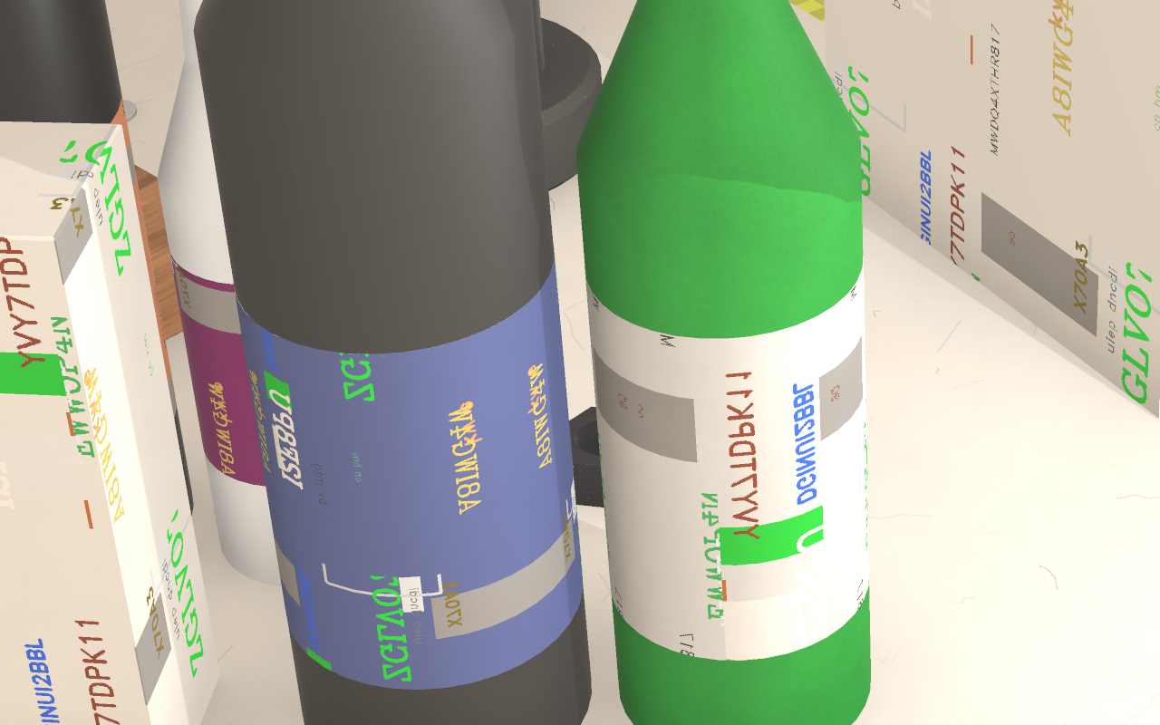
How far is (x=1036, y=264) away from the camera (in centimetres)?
103.5

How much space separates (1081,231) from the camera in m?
1.002

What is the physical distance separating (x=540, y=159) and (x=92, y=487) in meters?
0.150

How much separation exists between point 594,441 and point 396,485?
0.195 meters

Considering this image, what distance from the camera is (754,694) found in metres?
0.857

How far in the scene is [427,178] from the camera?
75.8cm

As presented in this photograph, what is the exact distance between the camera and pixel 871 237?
110.5cm

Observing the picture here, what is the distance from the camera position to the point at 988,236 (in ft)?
3.470

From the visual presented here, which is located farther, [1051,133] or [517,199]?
[1051,133]

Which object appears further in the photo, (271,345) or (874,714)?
(874,714)

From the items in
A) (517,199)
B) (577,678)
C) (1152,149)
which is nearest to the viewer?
(517,199)

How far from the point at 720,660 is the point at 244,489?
176 mm

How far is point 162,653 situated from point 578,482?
0.170 metres

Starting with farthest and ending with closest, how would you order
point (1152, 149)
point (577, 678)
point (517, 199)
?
point (1152, 149) > point (577, 678) > point (517, 199)

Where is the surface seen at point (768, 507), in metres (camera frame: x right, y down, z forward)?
(0.052, 0.040, 0.821)

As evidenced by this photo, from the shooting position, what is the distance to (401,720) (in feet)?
2.811

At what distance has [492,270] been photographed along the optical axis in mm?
783

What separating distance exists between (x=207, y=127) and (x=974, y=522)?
277mm

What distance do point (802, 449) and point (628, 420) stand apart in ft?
0.158

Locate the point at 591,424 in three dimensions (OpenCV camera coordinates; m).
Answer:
(0.004, 0.021, 0.992)

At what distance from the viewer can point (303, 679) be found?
2.882 feet

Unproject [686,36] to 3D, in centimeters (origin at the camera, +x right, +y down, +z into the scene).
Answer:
(2.7, -8.3, 76.0)

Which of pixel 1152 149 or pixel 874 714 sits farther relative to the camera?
pixel 1152 149
